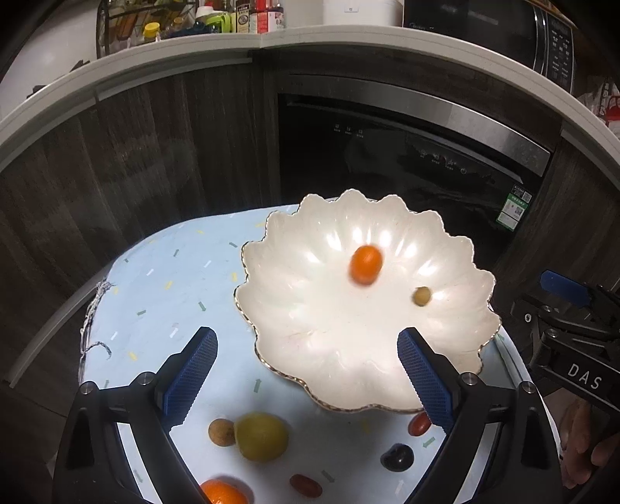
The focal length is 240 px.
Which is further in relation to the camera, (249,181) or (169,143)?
(249,181)

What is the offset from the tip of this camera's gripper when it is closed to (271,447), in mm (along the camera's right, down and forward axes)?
(-25, 106, 11)

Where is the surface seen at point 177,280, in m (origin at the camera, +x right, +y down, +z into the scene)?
(-0.175, 0.023, 0.294)

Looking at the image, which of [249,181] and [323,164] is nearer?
[323,164]

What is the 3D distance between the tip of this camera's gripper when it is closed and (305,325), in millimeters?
124

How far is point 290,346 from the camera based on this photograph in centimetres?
22.0

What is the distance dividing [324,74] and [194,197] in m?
0.396

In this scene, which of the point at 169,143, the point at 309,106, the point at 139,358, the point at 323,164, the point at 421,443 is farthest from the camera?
the point at 323,164

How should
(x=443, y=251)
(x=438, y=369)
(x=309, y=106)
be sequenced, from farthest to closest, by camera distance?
(x=309, y=106)
(x=443, y=251)
(x=438, y=369)

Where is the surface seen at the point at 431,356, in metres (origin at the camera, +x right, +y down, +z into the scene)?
(0.051, 0.037, 0.080)

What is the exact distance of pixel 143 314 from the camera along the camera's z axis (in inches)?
9.97

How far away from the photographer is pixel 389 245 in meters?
0.316

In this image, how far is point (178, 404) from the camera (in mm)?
65

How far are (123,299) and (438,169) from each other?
1.833 feet

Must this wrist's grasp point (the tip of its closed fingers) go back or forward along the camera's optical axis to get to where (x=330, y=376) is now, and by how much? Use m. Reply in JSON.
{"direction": "forward", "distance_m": 0.074}

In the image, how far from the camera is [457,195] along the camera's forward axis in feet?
1.195

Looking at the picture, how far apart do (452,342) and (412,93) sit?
38.4 centimetres

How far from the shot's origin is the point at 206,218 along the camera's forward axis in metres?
0.388

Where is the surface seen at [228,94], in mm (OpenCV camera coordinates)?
(-170, -377, 407)

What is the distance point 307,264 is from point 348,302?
7.2 cm

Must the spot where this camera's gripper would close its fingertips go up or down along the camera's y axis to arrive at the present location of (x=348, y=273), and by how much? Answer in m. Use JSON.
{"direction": "up", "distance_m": 0.024}

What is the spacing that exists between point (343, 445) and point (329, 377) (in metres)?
0.070

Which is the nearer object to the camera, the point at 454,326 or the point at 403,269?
the point at 454,326

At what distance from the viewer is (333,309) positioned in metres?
0.265

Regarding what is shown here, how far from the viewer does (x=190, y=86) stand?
13.03 inches

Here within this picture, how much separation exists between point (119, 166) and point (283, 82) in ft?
1.298

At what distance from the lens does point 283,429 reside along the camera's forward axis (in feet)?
0.517
